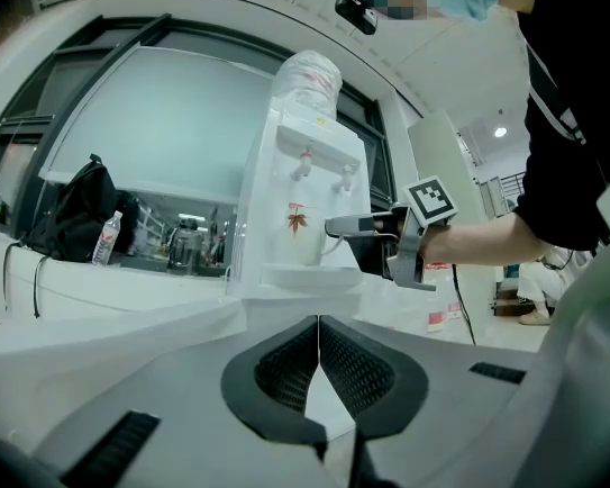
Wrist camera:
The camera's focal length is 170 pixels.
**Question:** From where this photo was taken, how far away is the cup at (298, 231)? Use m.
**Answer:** 0.272 meters from the camera.

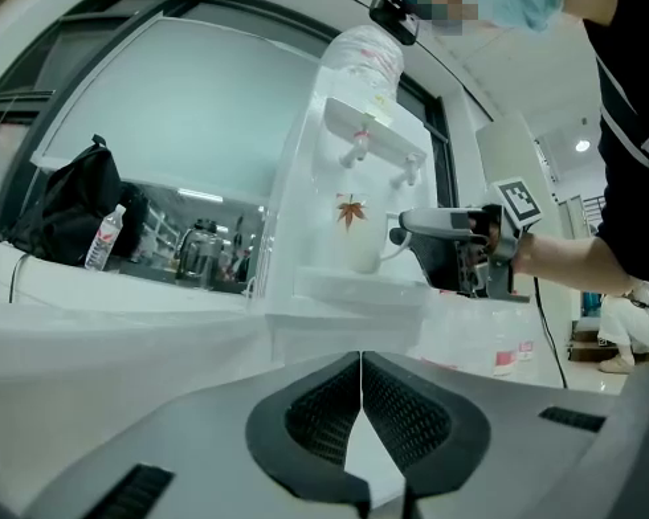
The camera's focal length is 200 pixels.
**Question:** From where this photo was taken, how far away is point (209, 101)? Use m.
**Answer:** 0.831 meters from the camera.

